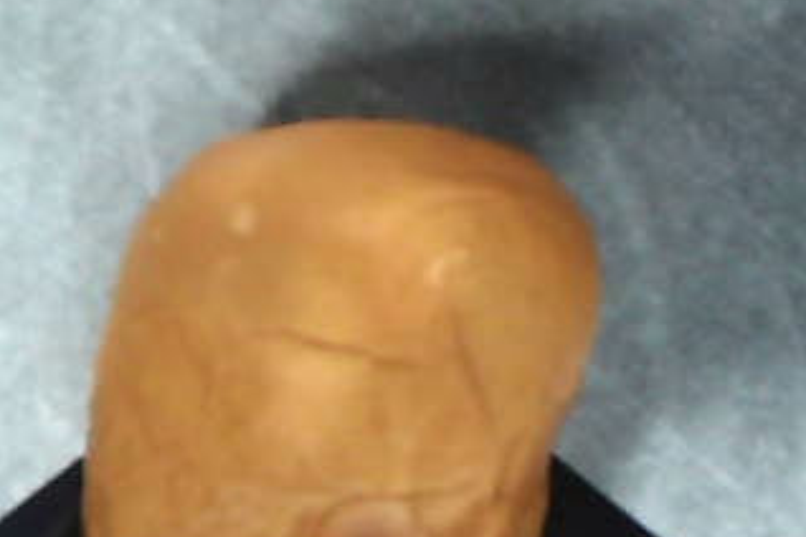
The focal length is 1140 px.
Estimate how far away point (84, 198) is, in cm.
14.3
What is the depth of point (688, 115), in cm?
13.1
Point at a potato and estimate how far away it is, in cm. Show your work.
Location: (333, 424)
Endpoints: (88, 460), (545, 502)
Apparent size = sqrt((545 - 88)^2 + (502 - 460)^2) = 459 px
Actual size ≈ 4.2 cm
Depth = focal length * actual size / apparent size = 1140 * 4.2 / 459 = 10.4 cm
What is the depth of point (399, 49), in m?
0.132
